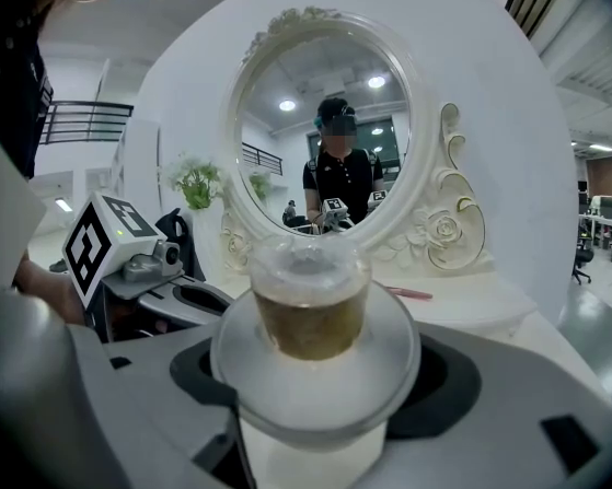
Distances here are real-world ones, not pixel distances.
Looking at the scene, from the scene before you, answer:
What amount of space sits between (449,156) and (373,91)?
417.2 centimetres

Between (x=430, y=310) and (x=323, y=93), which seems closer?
(x=430, y=310)

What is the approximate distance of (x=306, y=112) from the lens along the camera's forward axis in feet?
11.113

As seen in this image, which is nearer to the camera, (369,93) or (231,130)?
(231,130)

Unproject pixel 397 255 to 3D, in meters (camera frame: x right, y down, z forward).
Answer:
(0.174, 0.023, 0.286)

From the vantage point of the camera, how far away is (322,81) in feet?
9.594

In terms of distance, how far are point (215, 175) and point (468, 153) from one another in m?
0.558

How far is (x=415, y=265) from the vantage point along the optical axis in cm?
27.3

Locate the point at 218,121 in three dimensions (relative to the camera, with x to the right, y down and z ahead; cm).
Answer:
(-26.2, -34.8, 38.3)

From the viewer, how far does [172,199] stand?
0.752 metres

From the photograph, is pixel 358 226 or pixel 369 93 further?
pixel 369 93

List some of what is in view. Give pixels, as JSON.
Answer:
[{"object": "small container", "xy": [308, 307]}]

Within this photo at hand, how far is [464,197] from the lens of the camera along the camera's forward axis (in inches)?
8.05

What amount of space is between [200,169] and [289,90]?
176.86 inches

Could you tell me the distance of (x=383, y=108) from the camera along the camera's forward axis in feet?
8.917

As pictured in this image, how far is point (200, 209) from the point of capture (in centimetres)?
38.2

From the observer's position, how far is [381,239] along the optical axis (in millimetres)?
286

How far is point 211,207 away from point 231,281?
207 millimetres
